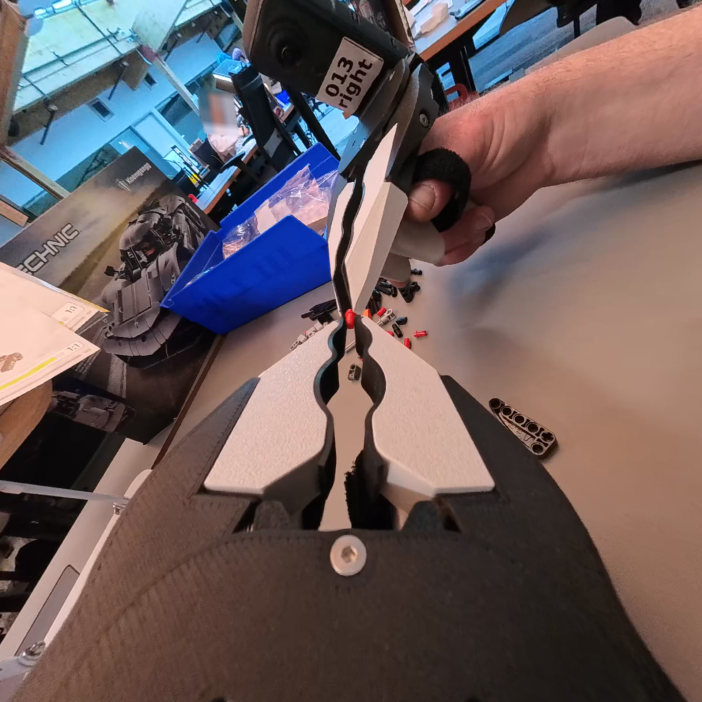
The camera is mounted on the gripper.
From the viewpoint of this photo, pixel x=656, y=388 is 147 mm away.
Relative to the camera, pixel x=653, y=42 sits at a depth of 163 mm.
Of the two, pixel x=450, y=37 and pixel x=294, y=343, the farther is pixel x=450, y=37.
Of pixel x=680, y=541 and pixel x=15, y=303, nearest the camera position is pixel x=680, y=541.
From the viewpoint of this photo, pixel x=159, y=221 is 494 mm away.
